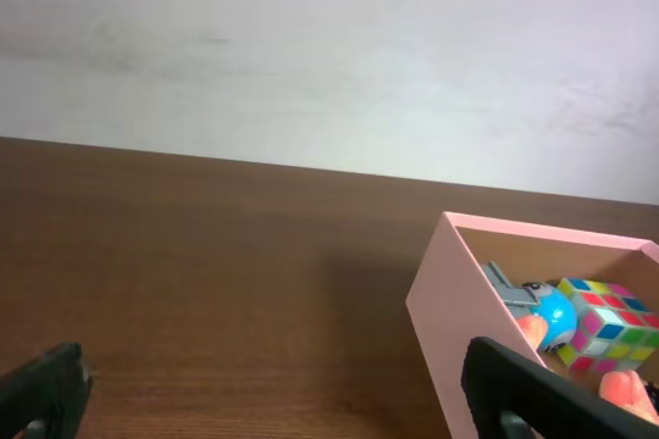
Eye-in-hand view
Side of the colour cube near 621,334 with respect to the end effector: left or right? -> right
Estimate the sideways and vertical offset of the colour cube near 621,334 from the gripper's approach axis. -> 0.275 m to the right, then 0.148 m down
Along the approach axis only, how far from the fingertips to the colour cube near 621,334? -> 0.172 m
